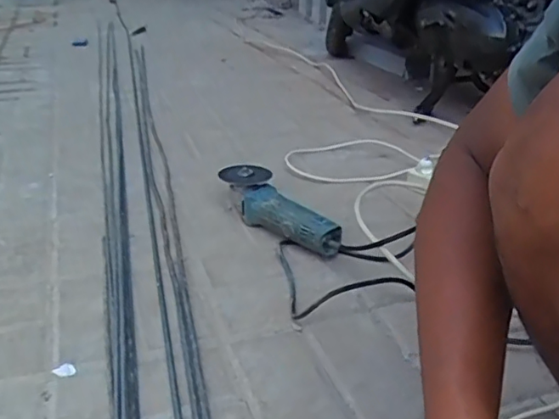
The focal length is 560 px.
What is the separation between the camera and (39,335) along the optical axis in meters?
0.756

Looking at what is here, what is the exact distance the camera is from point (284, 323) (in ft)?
2.549

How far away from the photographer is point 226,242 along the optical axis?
37.91 inches

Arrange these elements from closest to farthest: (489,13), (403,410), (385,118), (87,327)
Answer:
(403,410) → (87,327) → (489,13) → (385,118)

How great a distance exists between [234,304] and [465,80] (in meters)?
1.179

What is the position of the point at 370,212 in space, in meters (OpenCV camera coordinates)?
(0.168, 0.005, 1.030)

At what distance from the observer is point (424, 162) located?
1157mm

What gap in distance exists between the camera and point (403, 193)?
3.413ft

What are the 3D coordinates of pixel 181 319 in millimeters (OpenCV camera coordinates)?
(-133, 150, 762)

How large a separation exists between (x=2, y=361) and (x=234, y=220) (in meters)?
0.434

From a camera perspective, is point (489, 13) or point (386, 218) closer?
point (386, 218)

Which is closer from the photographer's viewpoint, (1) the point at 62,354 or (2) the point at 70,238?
(1) the point at 62,354

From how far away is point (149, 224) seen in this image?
105.5cm

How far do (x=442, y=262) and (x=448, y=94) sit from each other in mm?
1351

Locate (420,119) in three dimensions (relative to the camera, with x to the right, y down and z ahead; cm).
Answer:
(39.1, -25.2, 156.0)

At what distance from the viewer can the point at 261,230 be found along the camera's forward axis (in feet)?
3.274

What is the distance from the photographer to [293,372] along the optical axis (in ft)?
2.250

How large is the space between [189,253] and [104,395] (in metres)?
0.306

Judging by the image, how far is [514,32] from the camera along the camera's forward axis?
1.260 m

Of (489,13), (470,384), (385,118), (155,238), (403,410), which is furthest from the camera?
(385,118)

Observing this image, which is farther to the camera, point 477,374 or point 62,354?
point 62,354

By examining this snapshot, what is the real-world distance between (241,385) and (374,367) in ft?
0.548

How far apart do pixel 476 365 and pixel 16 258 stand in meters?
0.789
